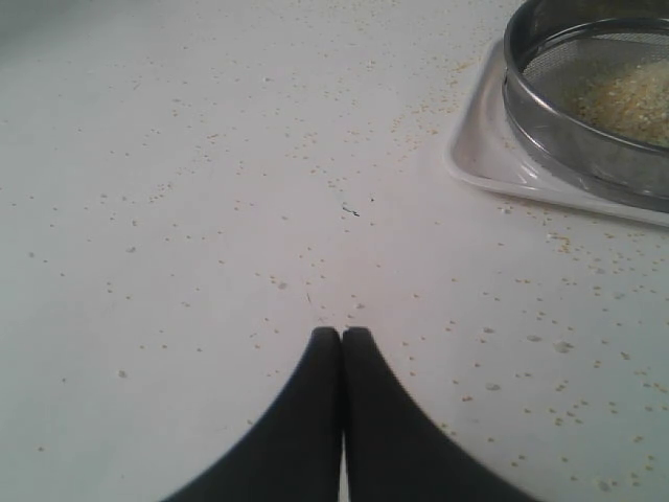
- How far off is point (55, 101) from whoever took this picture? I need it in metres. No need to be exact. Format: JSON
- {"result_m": 0.45}
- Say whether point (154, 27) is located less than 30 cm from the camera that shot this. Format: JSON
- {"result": false}
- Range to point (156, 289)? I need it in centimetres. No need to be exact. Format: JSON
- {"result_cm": 30}
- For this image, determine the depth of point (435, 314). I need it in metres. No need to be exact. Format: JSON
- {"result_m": 0.27}
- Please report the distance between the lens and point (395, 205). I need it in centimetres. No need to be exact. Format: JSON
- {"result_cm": 33}
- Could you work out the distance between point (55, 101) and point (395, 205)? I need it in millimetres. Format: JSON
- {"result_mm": 320}
